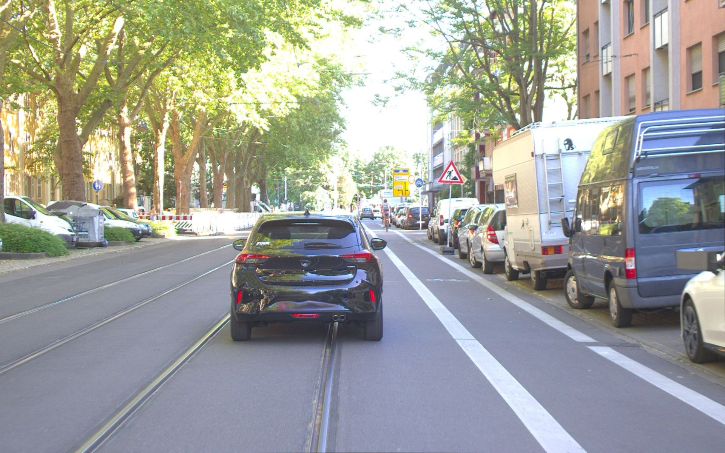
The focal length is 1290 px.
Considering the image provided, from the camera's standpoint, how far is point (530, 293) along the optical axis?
23.0 m

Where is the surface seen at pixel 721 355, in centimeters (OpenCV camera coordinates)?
(353, 129, 1263)

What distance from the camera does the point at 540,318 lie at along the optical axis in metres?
18.1

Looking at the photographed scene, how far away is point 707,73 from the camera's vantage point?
39.7 meters

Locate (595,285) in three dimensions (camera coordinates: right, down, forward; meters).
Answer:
(3.46, 0.92, 19.04)

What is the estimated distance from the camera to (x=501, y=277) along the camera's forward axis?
90.5 ft

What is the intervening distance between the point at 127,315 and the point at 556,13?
4623 centimetres

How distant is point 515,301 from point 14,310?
784 cm

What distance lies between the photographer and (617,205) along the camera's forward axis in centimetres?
1684

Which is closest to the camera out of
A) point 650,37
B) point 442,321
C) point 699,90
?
point 442,321

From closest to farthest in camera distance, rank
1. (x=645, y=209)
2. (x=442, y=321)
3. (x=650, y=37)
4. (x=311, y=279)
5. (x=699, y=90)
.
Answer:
(x=311, y=279)
(x=645, y=209)
(x=442, y=321)
(x=699, y=90)
(x=650, y=37)

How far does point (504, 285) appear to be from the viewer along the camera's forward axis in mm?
25167

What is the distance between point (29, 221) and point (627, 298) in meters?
29.9

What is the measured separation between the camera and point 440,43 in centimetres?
6470

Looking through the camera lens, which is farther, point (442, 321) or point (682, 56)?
point (682, 56)

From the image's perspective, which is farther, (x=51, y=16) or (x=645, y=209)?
(x=51, y=16)

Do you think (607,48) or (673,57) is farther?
(607,48)

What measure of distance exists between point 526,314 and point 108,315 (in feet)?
19.5

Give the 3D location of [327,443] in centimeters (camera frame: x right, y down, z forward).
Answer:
(-21, 143, 840)

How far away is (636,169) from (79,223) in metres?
30.2

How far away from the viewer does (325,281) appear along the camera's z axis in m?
13.6

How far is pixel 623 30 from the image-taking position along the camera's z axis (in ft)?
162

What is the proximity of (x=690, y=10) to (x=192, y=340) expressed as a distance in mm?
29684
